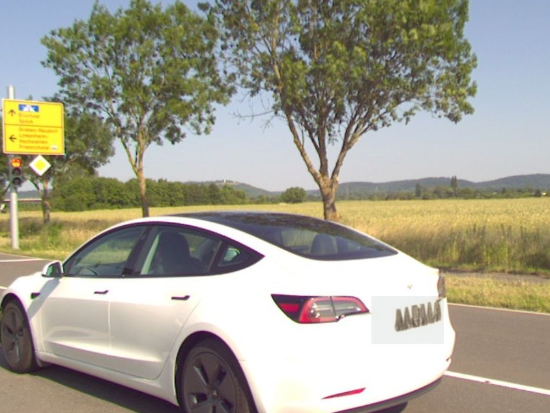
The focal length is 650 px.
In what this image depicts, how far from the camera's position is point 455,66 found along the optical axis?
85.9 ft

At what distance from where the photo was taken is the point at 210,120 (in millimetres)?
32996

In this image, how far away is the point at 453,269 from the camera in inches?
149

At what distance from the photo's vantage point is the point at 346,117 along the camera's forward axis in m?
25.1

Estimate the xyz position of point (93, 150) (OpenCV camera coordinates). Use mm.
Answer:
(-13059, -3975, 48172)

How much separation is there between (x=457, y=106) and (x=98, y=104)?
71.3ft

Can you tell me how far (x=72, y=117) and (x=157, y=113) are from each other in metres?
4.78

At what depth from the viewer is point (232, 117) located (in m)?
27.4

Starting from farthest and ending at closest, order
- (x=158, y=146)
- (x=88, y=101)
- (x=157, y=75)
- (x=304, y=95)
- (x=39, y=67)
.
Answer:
(x=158, y=146) → (x=88, y=101) → (x=39, y=67) → (x=157, y=75) → (x=304, y=95)

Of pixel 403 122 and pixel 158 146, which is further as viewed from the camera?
pixel 158 146

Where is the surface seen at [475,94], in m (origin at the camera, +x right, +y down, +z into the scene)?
(7.68, -4.14, 24.35)

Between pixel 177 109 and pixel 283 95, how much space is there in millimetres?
10034

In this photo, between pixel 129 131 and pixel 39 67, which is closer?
pixel 39 67

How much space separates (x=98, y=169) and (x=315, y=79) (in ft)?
95.9

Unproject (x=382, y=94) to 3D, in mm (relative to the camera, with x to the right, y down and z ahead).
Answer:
(4372, -4375, 25860)

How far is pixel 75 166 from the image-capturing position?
156ft

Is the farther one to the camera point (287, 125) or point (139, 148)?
point (139, 148)

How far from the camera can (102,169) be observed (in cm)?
4818

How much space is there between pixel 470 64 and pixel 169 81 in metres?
15.0

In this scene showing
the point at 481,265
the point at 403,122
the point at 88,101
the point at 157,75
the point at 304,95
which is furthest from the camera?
the point at 88,101

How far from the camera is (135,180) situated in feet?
116

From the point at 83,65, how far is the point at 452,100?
20871 mm

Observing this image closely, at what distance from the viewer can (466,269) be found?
371cm
